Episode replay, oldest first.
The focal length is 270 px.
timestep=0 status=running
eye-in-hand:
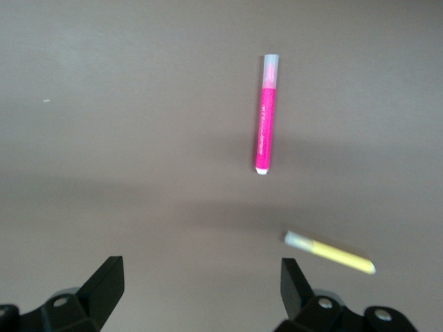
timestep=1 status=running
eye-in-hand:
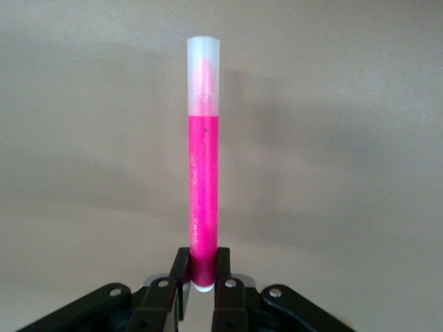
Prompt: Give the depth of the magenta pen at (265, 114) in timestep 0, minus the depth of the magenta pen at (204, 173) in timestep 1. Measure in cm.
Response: 16.8 centimeters

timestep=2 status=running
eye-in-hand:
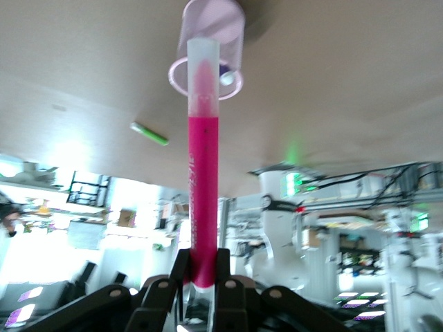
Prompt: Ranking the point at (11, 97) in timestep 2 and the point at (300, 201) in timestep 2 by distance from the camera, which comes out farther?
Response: the point at (300, 201) in timestep 2

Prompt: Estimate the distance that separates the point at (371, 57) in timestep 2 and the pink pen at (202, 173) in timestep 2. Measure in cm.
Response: 39.0 centimeters

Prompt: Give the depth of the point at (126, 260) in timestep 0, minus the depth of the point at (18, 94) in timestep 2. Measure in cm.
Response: -26.7 centimeters

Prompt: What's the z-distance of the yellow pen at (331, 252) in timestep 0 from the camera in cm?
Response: 34.6 centimeters

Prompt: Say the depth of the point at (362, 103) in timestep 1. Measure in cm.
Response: 20.6 centimeters

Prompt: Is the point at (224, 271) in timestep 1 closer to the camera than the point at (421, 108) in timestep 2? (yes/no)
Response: yes

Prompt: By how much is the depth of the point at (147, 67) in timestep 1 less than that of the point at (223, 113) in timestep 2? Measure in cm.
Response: 41.0 centimeters

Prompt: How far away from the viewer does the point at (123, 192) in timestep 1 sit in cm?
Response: 23.2 centimeters

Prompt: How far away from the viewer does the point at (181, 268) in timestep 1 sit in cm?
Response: 13.3 centimeters

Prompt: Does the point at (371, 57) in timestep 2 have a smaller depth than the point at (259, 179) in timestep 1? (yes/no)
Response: no

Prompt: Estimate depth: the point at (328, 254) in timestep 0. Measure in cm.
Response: 34.6 centimeters

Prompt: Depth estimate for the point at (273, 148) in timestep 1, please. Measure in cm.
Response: 21.7 centimeters

